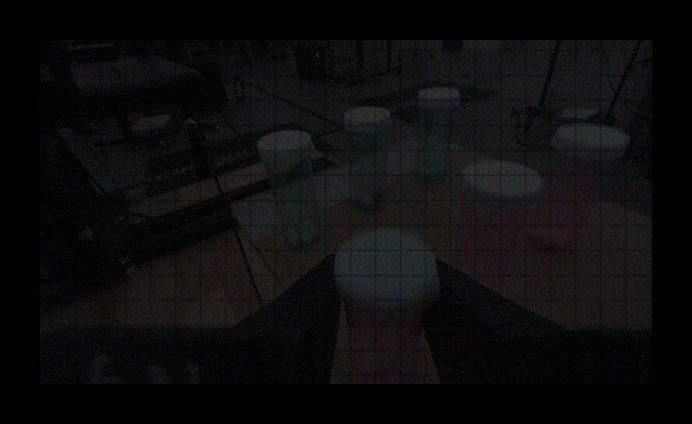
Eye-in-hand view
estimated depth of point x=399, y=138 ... 2.629 m
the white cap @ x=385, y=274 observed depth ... 0.083 m
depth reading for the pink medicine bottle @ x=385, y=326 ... 0.082 m
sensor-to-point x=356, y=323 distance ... 0.085 m
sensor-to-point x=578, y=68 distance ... 3.174 m
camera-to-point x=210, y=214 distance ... 0.460 m
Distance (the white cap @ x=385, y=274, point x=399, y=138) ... 2.660 m
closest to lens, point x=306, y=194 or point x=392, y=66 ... point x=306, y=194
